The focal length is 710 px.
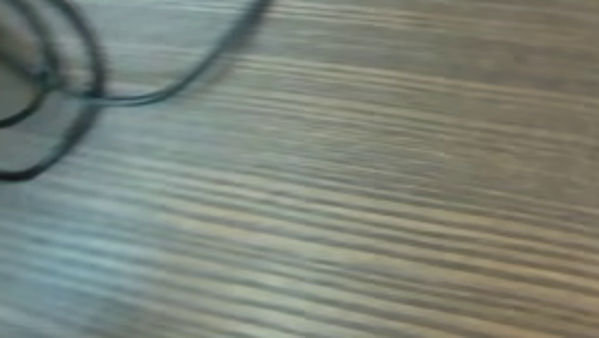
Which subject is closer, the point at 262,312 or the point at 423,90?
the point at 423,90

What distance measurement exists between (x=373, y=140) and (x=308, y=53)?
38mm

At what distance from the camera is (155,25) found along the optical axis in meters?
0.264

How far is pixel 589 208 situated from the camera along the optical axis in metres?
0.229

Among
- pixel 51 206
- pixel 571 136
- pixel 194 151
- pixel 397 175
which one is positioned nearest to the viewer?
pixel 571 136

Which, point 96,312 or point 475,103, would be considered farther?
point 96,312

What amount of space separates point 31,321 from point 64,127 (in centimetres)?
10.7

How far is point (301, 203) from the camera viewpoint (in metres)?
0.267

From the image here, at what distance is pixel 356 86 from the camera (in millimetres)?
244

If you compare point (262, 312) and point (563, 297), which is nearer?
point (563, 297)

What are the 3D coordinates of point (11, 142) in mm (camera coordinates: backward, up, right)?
(-308, 12, -126)

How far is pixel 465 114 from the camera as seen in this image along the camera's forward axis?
0.766 feet

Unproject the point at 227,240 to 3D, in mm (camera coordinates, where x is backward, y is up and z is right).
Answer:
(-284, -29, -29)

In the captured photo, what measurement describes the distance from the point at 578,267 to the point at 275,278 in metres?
0.113

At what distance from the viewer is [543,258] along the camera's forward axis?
0.240 metres

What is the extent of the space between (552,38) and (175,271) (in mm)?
175

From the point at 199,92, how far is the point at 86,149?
2.44 inches

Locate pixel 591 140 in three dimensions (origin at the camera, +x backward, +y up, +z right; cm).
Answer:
(-22.2, 0.9, 9.2)

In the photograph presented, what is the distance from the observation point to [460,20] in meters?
0.224

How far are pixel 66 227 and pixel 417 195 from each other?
0.522 ft

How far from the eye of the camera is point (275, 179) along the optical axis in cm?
26.7

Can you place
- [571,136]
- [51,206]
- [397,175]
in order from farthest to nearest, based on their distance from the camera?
1. [51,206]
2. [397,175]
3. [571,136]

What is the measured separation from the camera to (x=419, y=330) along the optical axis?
26.7 centimetres
